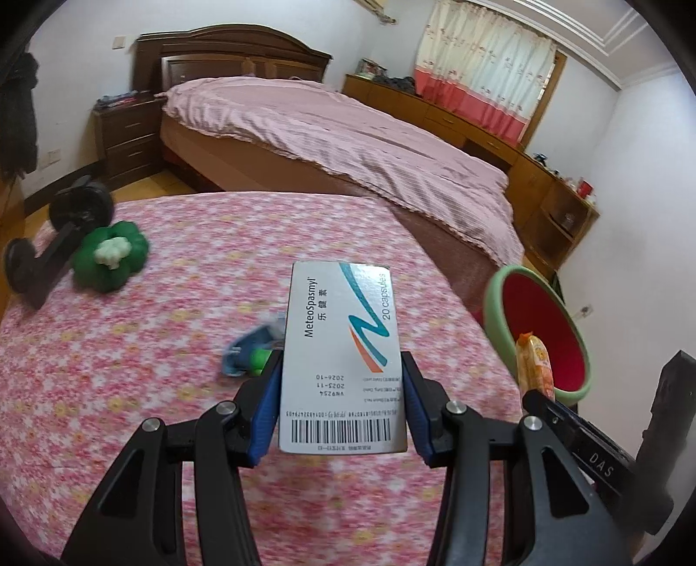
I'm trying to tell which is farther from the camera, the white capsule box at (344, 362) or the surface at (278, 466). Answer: the surface at (278, 466)
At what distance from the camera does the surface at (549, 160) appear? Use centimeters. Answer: roughly 215.7 centimeters
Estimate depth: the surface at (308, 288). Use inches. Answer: roughly 4.7 inches
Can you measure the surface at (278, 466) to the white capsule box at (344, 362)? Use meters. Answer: roughly 0.104 meters
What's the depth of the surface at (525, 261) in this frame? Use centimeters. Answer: roughly 197.3 centimeters
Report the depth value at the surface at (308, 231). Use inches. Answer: roughly 12.8 inches
